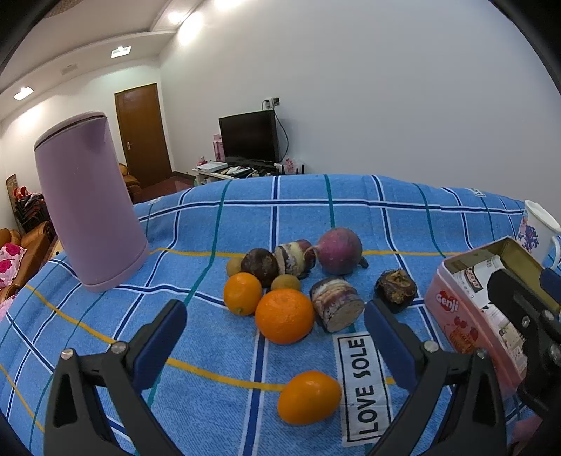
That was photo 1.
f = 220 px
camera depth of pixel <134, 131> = 3.0 metres
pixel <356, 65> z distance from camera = 0.9 metres
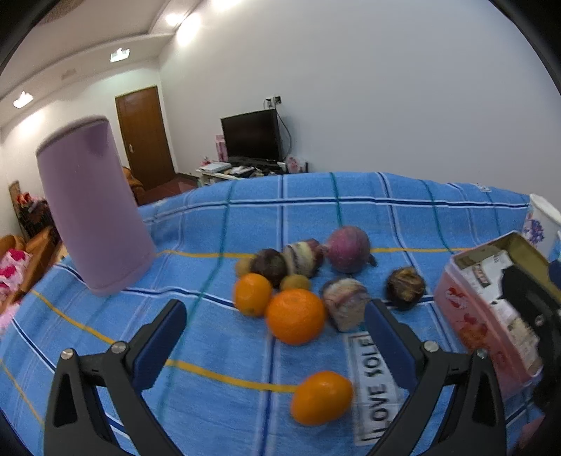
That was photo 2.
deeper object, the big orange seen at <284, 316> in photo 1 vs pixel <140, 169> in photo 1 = pixel <140, 169> in photo 1
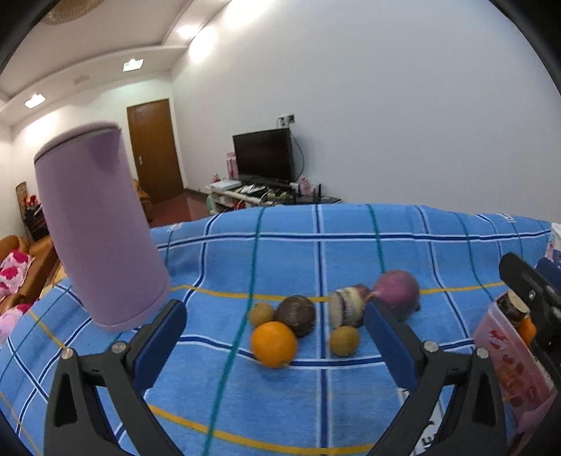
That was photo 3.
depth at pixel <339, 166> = 1.4 metres
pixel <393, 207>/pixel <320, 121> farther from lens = pixel <320, 121>
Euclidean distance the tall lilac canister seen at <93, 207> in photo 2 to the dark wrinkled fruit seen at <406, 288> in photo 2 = 0.3 metres
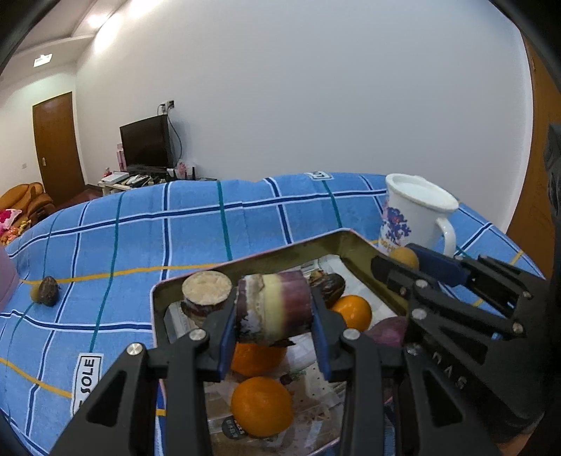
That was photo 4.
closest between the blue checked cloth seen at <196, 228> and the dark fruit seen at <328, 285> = the dark fruit
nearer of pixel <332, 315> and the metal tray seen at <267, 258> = pixel <332, 315>
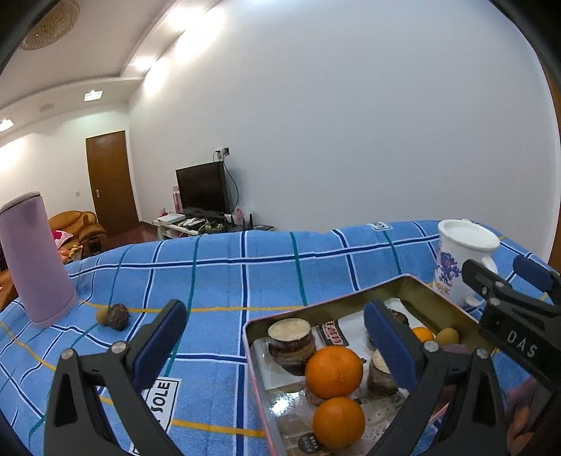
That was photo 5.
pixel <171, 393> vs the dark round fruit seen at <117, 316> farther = the dark round fruit seen at <117, 316>
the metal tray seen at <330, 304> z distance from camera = 0.2 metres
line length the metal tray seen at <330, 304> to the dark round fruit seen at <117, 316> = 0.3 metres
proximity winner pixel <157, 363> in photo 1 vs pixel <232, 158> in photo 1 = pixel <157, 363> in photo 1
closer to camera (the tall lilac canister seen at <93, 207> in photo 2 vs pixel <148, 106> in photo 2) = the tall lilac canister seen at <93, 207> in photo 2
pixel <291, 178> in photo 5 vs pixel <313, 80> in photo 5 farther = pixel <291, 178> in photo 5
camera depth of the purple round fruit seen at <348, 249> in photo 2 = 0.2 metres
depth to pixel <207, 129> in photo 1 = 2.4 metres
